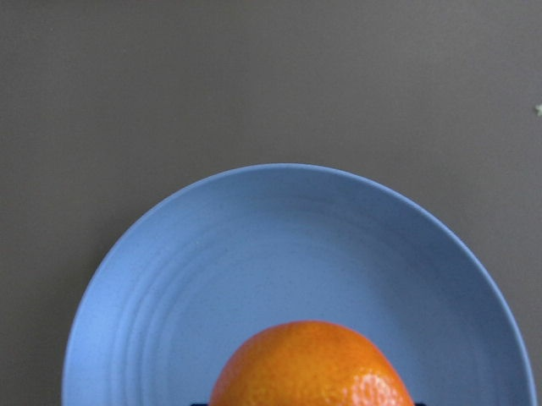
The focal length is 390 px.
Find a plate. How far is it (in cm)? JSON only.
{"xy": [280, 246], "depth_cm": 22.4}
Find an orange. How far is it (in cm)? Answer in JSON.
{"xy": [314, 364], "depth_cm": 13.2}
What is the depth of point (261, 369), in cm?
13.6
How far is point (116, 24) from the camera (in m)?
0.263
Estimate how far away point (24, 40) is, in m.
0.273
